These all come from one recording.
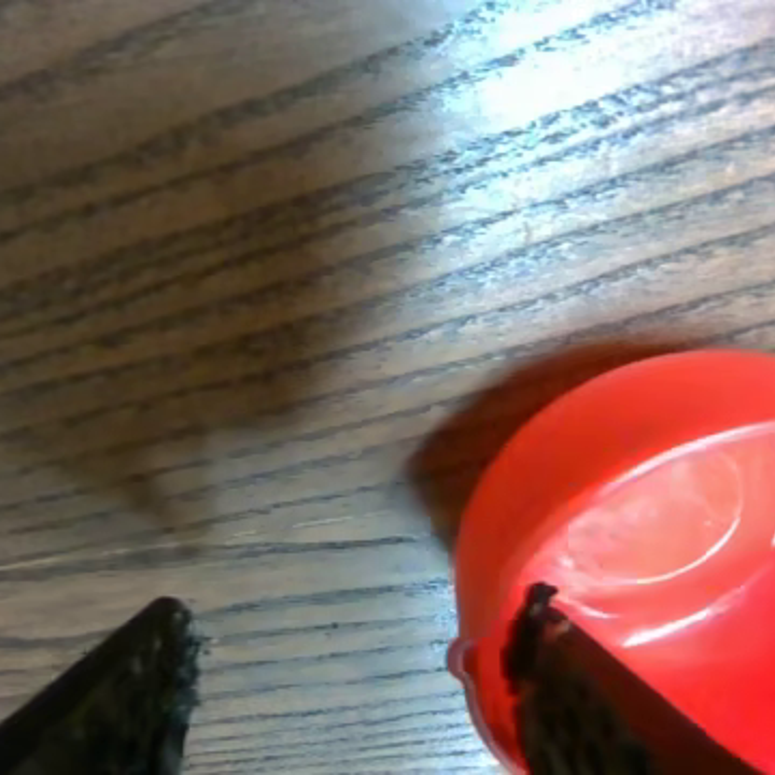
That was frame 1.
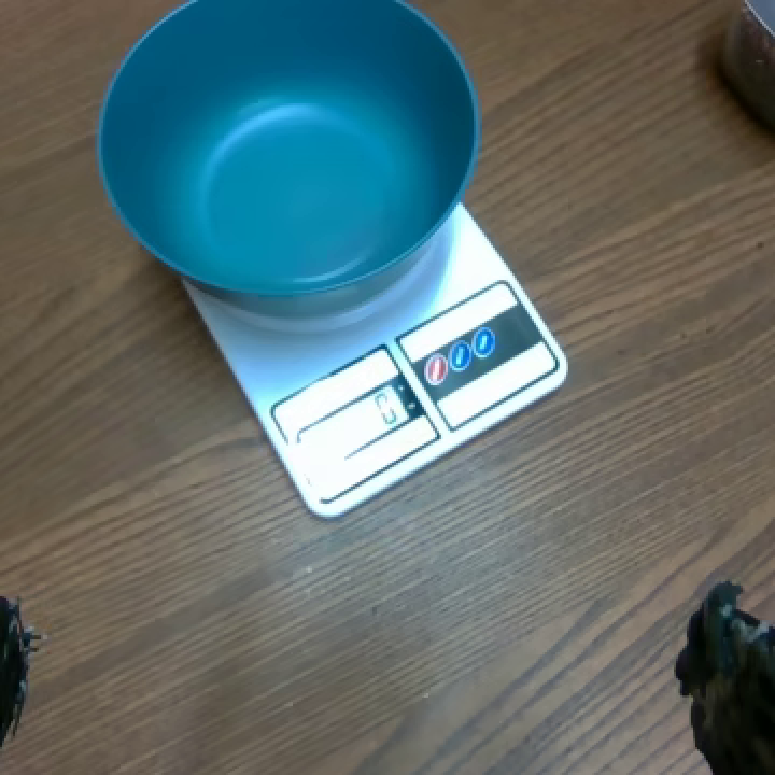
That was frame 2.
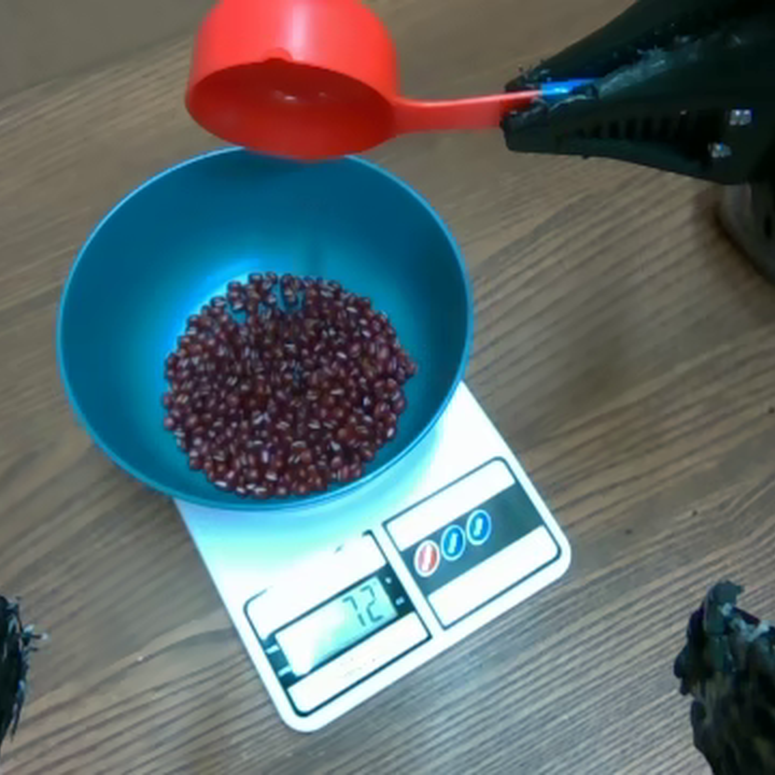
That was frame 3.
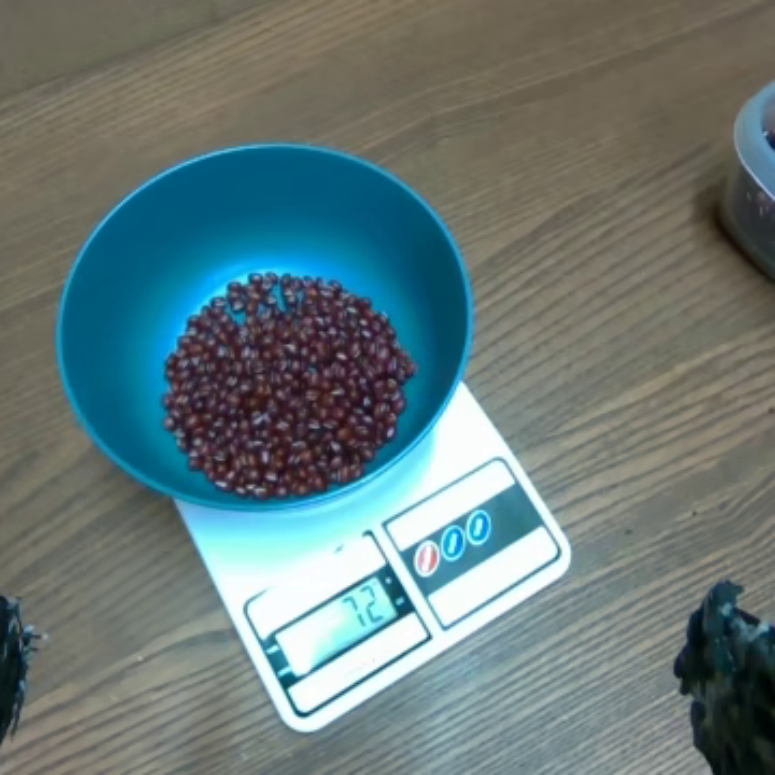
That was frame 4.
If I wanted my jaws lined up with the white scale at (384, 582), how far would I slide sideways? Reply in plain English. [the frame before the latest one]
Roughly 1 cm right for the white scale at (384, 582).
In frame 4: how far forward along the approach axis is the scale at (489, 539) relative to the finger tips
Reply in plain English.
Something like 19 cm.
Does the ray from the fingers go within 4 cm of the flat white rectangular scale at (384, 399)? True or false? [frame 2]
false
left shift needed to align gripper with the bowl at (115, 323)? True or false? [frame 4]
true
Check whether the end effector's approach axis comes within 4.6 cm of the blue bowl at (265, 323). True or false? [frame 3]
false
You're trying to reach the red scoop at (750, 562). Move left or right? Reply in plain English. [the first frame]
That's right.
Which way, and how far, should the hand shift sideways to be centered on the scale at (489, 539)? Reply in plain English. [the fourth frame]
Close to 6 cm right.
